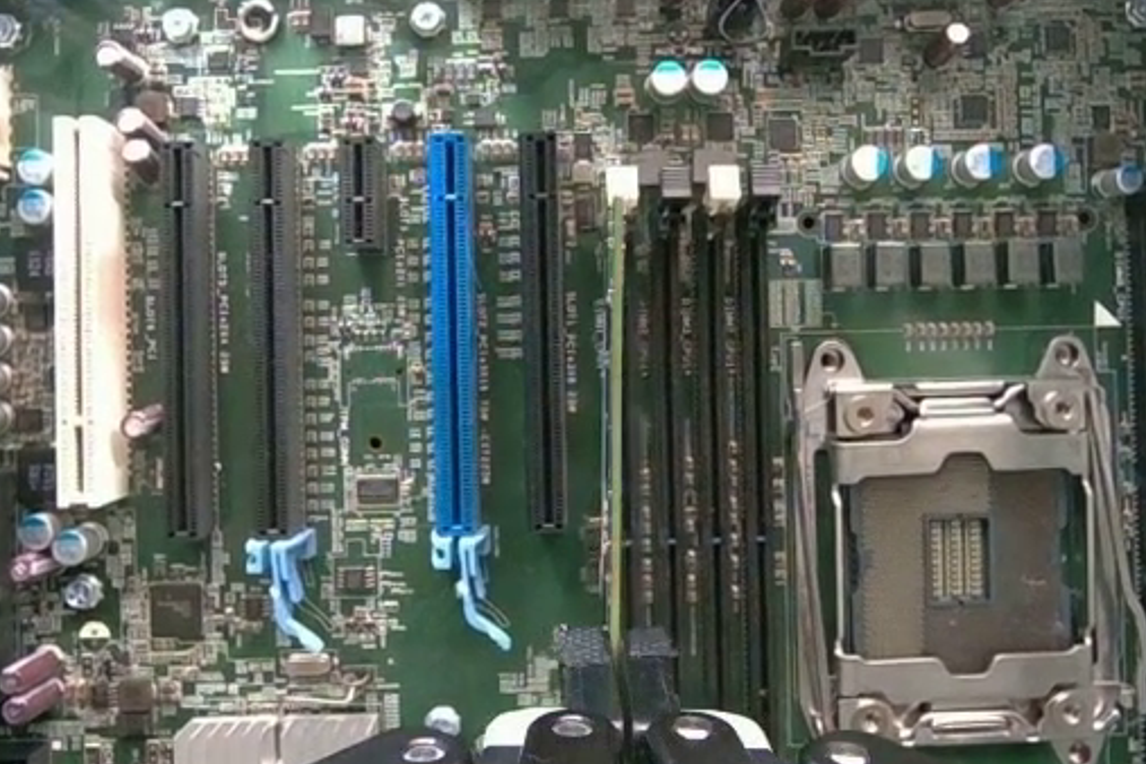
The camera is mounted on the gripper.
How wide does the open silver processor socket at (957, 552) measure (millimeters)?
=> 77 millimeters
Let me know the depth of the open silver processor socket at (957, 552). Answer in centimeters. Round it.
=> 21 centimeters
